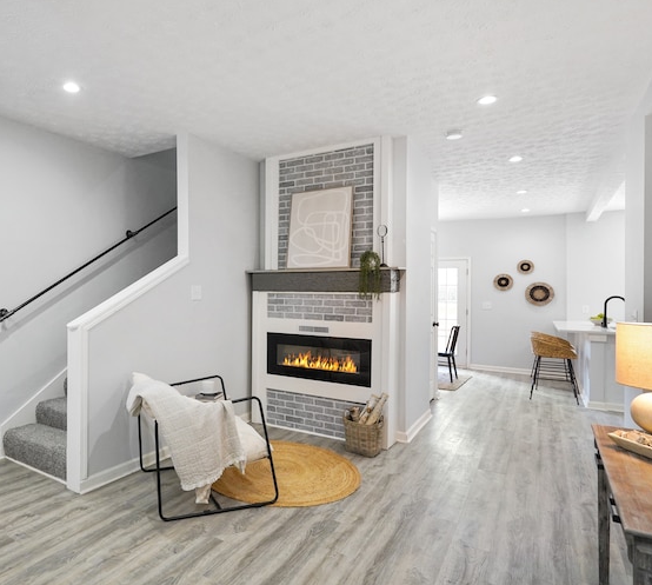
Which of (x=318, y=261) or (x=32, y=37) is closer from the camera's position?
(x=32, y=37)

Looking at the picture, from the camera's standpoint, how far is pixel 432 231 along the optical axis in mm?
4765

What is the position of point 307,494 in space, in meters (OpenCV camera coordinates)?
(-0.11, 1.31, 2.81)

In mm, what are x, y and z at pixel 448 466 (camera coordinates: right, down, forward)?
(944, 1329, 3251)

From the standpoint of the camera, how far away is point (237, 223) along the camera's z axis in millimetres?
4205

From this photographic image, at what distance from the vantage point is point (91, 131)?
363cm

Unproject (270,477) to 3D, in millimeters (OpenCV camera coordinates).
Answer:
(-394, 1318, 3104)

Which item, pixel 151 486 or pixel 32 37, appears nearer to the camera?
pixel 32 37

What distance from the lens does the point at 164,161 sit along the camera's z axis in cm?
464

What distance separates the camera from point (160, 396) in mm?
2501

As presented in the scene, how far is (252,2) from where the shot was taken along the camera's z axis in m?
1.96

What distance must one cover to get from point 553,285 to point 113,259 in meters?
6.32

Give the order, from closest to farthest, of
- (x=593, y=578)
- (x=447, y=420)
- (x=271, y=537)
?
(x=593, y=578) → (x=271, y=537) → (x=447, y=420)

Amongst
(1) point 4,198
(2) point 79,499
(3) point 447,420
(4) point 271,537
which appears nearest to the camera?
(4) point 271,537

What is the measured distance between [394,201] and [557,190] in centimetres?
279

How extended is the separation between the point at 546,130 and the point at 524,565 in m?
3.08

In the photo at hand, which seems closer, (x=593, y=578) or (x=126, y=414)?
(x=593, y=578)

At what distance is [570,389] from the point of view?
5.80 meters

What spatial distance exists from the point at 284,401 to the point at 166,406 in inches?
73.1

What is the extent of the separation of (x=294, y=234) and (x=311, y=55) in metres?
1.91

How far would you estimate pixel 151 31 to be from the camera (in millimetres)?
2193

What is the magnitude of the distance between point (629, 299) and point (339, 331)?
7.38ft

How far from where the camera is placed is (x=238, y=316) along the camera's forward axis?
14.0 ft
